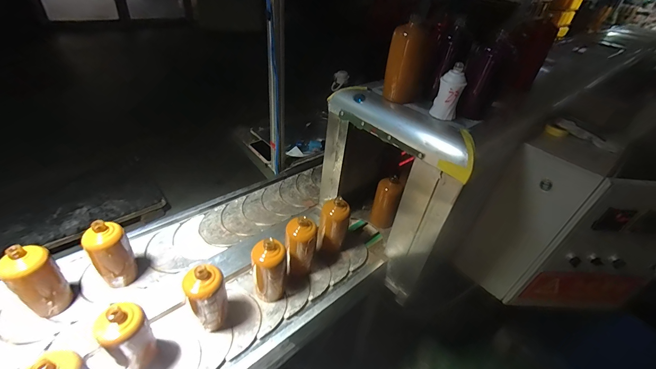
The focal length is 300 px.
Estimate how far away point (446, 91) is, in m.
0.662
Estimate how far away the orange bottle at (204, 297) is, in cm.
67.9
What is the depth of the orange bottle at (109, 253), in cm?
75.0
